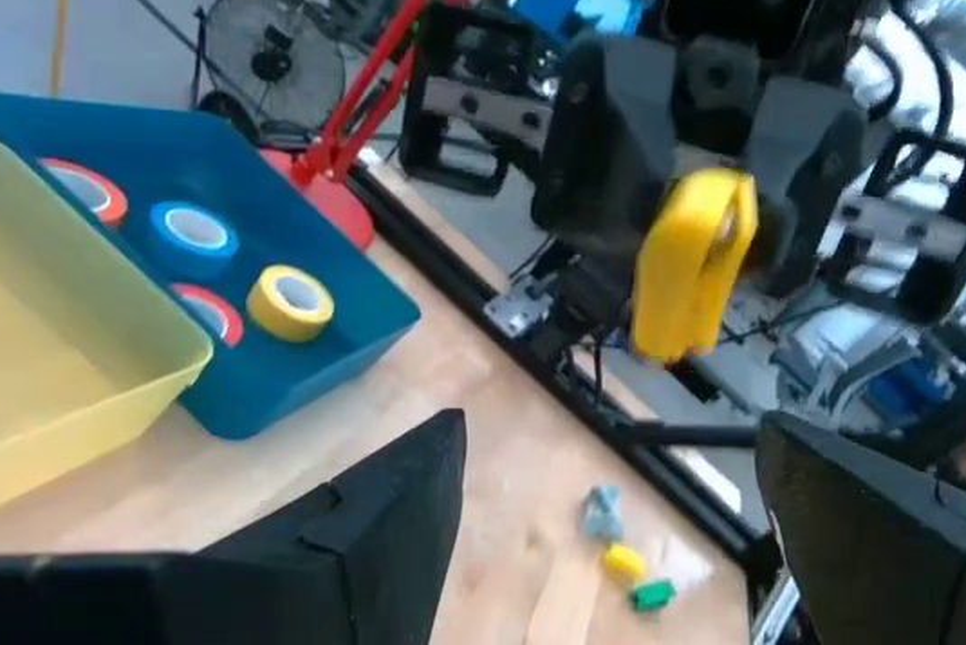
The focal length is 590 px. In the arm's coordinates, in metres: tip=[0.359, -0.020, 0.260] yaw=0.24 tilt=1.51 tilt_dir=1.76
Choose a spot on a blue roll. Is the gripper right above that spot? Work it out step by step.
Blue roll: at (194, 228)
Spot straight below the gripper: (607, 427)
Error right in the picture ≈ -0.184 m
Error up in the picture ≈ 0.337 m
Picture right, in the arm's axes = (cos(yaw), sin(yaw)) = (cos(0.24), sin(0.24)) = (0.971, 0.238)
Picture up, in the arm's axes = (-sin(yaw), cos(yaw)) = (-0.238, 0.971)
Move = error right * picture right + error up * picture up = -0.184 * (0.971, 0.238) + 0.337 * (-0.238, 0.971) = (-0.259, 0.283) m
New position = tip + move = (0.359, -0.020) + (-0.259, 0.283) = (0.100, 0.263) m
Distance to move = sqrt((-0.259)^2 + 0.283^2) = 0.384 m
Lined up (within 0.02 m)? 0.384 >= 0.02, so no
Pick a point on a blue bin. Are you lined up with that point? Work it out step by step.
Blue bin: at (362, 329)
Spot straight below the gripper: (607, 427)
Error right in the picture ≈ -0.041 m
Error up in the picture ≈ 0.368 m
Picture right, in the arm's axes = (cos(yaw), sin(yaw)) = (cos(0.24), sin(0.24)) = (0.971, 0.238)
Picture up, in the arm's axes = (-sin(yaw), cos(yaw)) = (-0.238, 0.971)
Move = error right * picture right + error up * picture up = -0.041 * (0.971, 0.238) + 0.368 * (-0.238, 0.971) = (-0.127, 0.348) m
New position = tip + move = (0.359, -0.020) + (-0.127, 0.348) = (0.232, 0.328) m
Distance to move = sqrt((-0.127)^2 + 0.348^2) = 0.370 m
Lined up (within 0.02 m)? 0.370 >= 0.02, so no
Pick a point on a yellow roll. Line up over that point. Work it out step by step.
Yellow roll: at (291, 304)
Spot straight below the gripper: (607, 427)
Error right in the picture ≈ -0.094 m
Error up in the picture ≈ 0.326 m
Picture right, in the arm's axes = (cos(yaw), sin(yaw)) = (cos(0.24), sin(0.24)) = (0.971, 0.238)
Picture up, in the arm's axes = (-sin(yaw), cos(yaw)) = (-0.238, 0.971)
Move = error right * picture right + error up * picture up = -0.094 * (0.971, 0.238) + 0.326 * (-0.238, 0.971) = (-0.169, 0.294) m
New position = tip + move = (0.359, -0.020) + (-0.169, 0.294) = (0.190, 0.274) m
Distance to move = sqrt((-0.169)^2 + 0.294^2) = 0.339 m
Already lined up (within 0.02 m)? 0.339 >= 0.02, so no
